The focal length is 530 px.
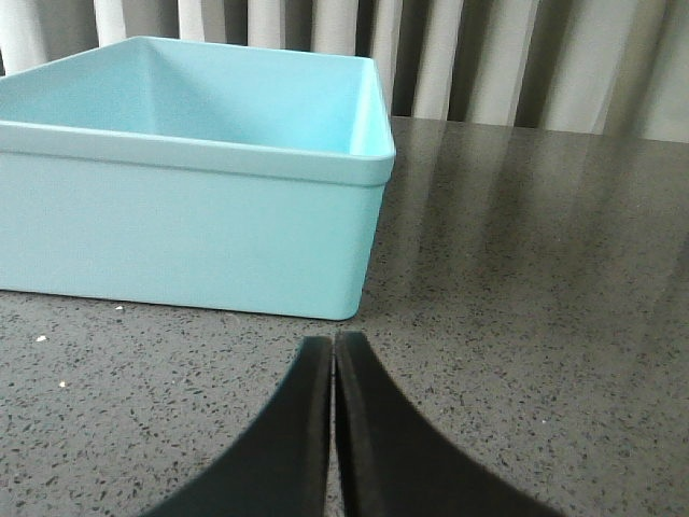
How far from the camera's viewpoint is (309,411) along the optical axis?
3.22 inches

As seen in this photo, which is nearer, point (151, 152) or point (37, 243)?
point (151, 152)

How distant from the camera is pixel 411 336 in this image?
11.95 inches

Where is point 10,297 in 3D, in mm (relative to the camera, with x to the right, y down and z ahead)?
(-190, 36, 302)

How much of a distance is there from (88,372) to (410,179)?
360mm

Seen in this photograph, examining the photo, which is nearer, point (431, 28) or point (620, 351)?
point (620, 351)

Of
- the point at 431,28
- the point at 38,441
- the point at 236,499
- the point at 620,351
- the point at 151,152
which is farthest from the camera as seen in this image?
the point at 431,28

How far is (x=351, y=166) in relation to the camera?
0.827ft

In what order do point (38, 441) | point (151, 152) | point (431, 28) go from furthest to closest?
point (431, 28), point (151, 152), point (38, 441)

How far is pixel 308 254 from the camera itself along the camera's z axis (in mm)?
280

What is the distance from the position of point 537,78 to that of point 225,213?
61.9cm

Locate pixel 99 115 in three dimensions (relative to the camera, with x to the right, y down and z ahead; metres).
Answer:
(-0.214, -0.104, 0.464)

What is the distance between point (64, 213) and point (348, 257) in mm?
148

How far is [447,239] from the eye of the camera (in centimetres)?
41.7

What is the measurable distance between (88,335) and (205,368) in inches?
2.70

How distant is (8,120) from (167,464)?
0.259 m

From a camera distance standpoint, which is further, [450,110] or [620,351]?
[450,110]

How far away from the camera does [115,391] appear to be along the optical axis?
0.812ft

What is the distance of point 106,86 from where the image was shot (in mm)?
471

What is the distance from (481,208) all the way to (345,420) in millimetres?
412

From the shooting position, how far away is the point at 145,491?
0.205m

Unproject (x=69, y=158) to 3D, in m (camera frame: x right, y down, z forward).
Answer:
(-0.133, -0.037, 0.257)

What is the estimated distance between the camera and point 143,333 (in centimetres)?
28.4
